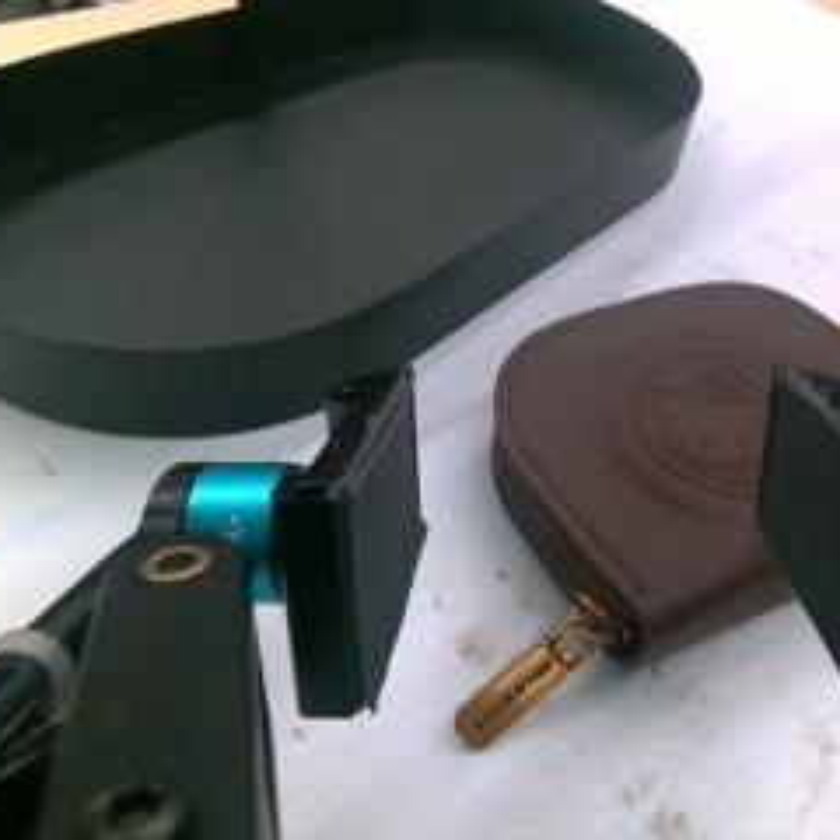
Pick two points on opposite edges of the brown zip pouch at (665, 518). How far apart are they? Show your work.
Real size ≈ 8.5 cm
Edge pixels: (570, 320), (718, 629)
Size in the image = sqrt((718 - 570)^2 + (629 - 320)^2) = 343 px
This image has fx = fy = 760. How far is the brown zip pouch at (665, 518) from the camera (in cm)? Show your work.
Distance = focal length * real size / size in the image = 760 * 8.5 / 343 = 18.8 cm
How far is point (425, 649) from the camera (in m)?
0.16
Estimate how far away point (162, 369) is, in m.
0.17
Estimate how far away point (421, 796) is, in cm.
14.3
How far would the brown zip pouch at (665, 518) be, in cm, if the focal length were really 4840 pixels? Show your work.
Distance = focal length * real size / size in the image = 4840 * 8.5 / 343 = 119.9 cm
